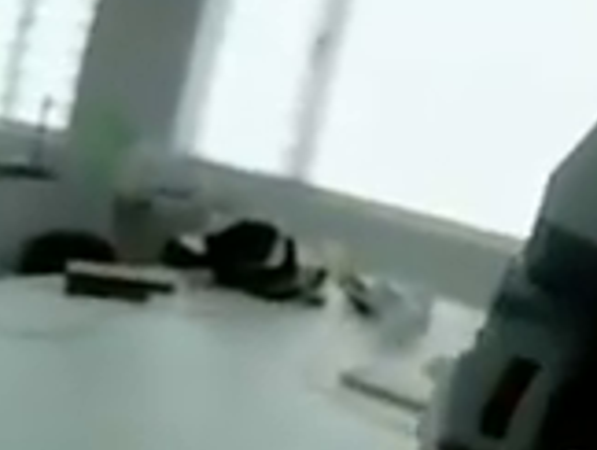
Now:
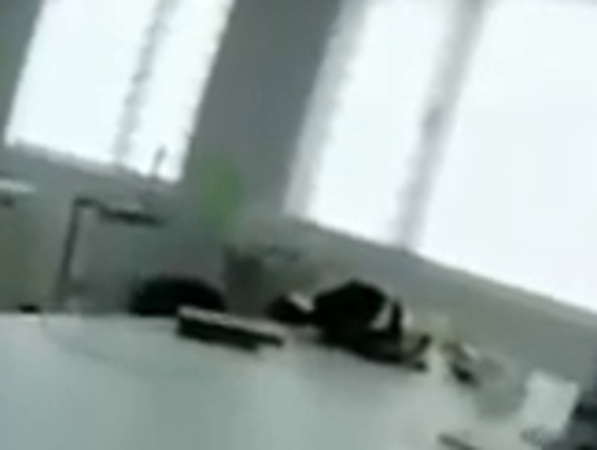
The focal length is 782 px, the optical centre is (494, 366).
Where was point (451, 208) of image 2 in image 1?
[342, 136]
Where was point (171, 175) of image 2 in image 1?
[58, 123]
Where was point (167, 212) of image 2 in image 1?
[55, 162]
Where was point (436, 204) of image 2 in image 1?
[328, 132]
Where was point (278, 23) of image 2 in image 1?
out of view
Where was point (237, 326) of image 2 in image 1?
[128, 277]
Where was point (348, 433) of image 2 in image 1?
[243, 382]
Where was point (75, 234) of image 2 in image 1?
out of view
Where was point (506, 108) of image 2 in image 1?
[397, 31]
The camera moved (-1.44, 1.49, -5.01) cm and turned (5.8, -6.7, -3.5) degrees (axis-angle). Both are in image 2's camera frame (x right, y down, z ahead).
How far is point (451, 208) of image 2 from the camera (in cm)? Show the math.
In image 1: (342, 136)
Lens distortion: too large to triangulate
Estimated depth ≈ 268.6 cm
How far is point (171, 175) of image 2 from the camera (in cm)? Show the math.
In image 1: (58, 123)
Lens distortion: too large to triangulate
Estimated depth ≈ 308.2 cm
